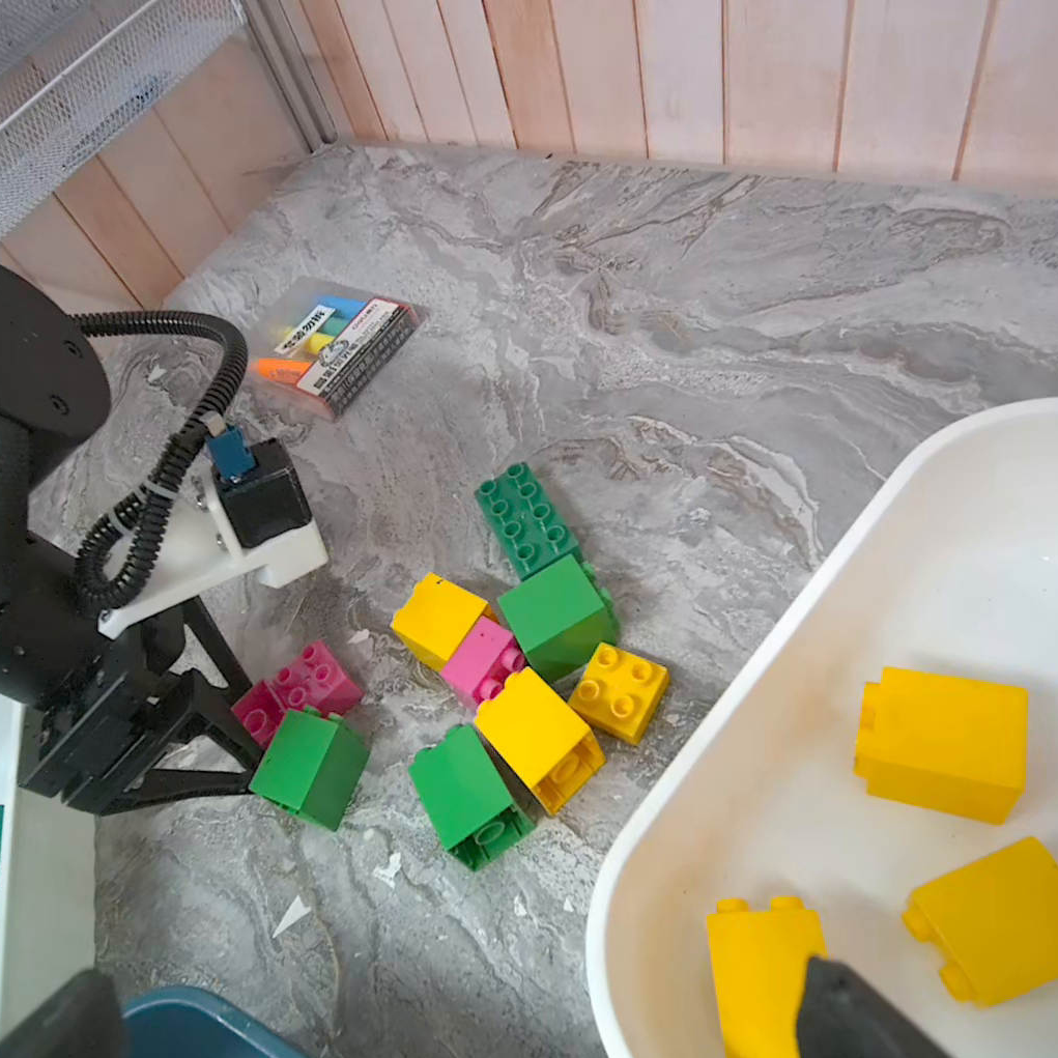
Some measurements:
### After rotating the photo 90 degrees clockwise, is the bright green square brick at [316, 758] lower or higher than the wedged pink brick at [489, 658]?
higher

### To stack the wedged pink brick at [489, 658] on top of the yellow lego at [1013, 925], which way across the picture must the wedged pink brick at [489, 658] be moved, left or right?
right

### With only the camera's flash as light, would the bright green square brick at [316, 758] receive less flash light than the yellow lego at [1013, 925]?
yes

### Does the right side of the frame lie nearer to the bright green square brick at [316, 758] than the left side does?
no

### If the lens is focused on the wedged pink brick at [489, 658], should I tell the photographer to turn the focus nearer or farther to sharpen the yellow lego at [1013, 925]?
nearer

